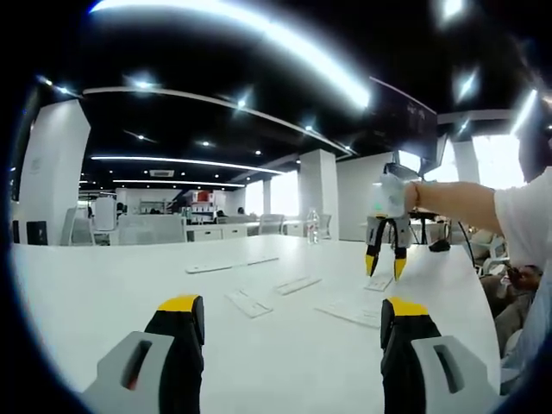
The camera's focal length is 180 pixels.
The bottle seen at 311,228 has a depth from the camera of 88.6 cm.
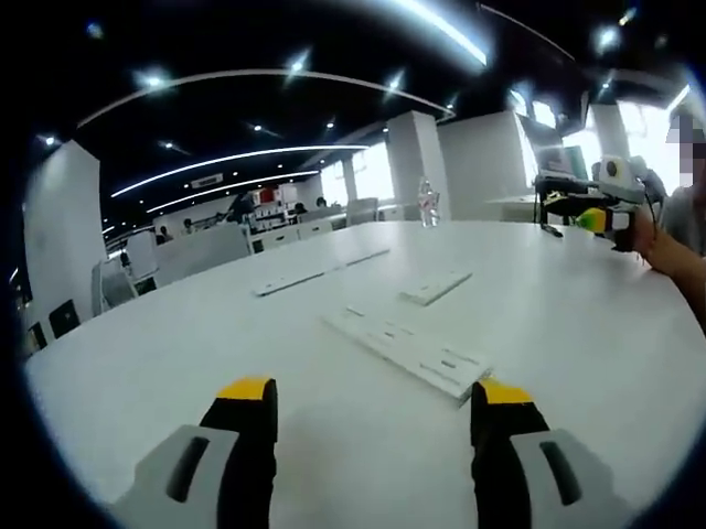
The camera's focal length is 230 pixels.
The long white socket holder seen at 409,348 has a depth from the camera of 17.4 cm.
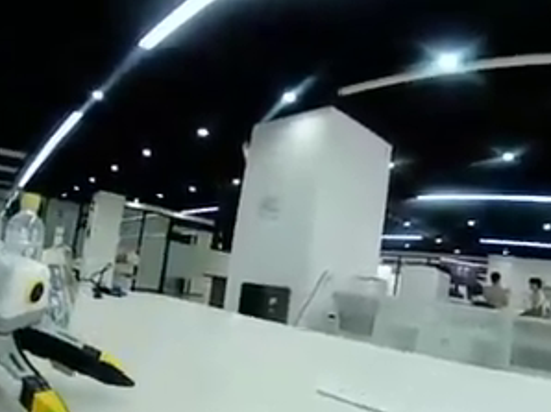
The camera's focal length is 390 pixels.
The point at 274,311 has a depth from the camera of 295.7 cm.
